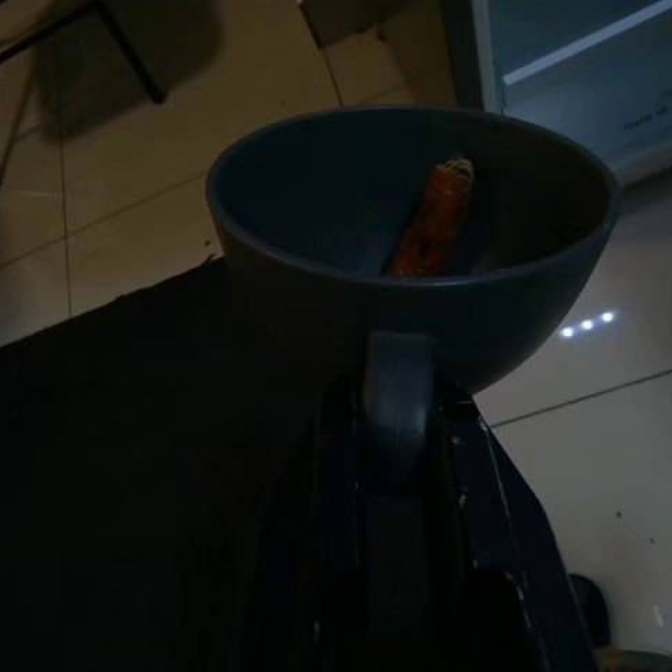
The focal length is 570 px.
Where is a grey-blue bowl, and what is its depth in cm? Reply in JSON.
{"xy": [328, 210], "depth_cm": 17.3}
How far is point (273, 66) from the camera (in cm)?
93.8
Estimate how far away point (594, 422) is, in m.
0.625
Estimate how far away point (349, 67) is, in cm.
89.5
